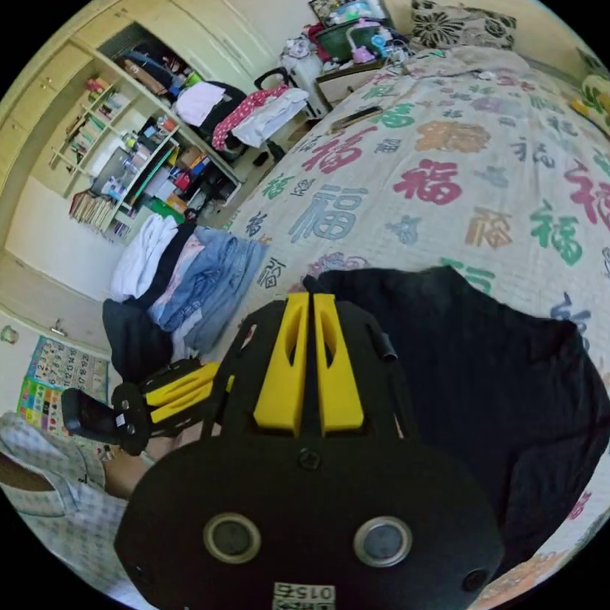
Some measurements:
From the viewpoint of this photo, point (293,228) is 42.2 centimeters away.
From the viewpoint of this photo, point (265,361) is 7.8 centimeters away.
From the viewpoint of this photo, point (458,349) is 19.5 centimeters away.
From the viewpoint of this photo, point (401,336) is 23.8 centimeters away.
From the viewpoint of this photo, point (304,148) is 57.5 centimeters away.
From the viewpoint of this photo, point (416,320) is 23.2 centimeters away.
